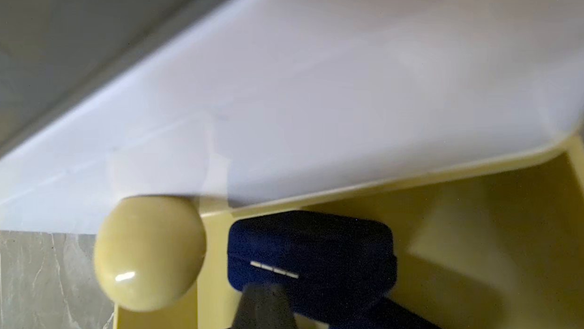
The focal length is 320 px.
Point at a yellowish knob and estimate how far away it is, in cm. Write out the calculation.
Location: (150, 241)
Opposite edges: (94, 253), (205, 253)
Size in pixels = 205 - 94 = 111 px
Real size ≈ 2.8 cm
Distance = focal length · real size / size in pixels = 320 · 2.8 / 111 = 8.1 cm
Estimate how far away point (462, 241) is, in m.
0.13
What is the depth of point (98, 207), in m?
0.10
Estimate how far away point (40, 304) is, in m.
0.35
